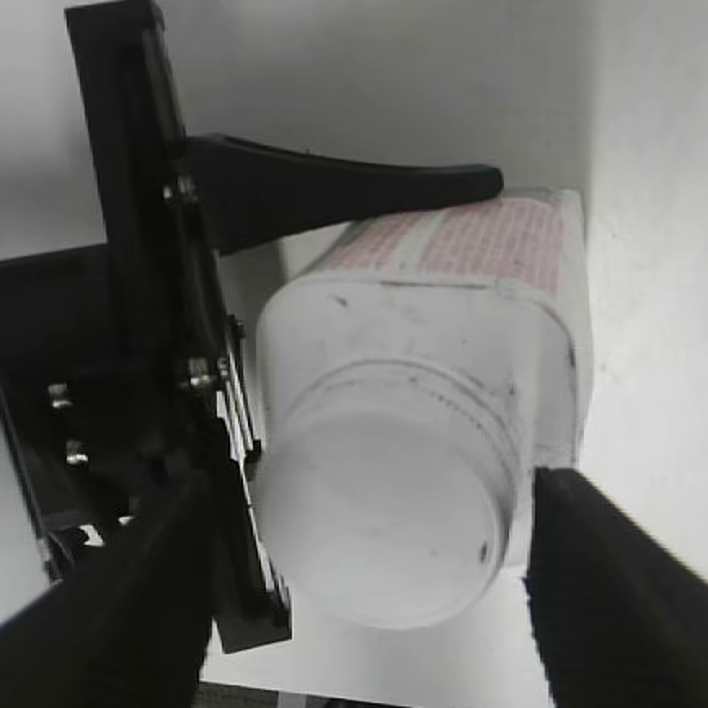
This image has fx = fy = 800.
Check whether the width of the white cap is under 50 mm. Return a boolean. True
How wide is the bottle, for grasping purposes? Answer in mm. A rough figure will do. 55 mm, roughly.
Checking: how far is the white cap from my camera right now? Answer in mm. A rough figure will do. The depth is 108 mm.
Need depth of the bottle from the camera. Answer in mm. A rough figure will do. Its depth is about 123 mm.
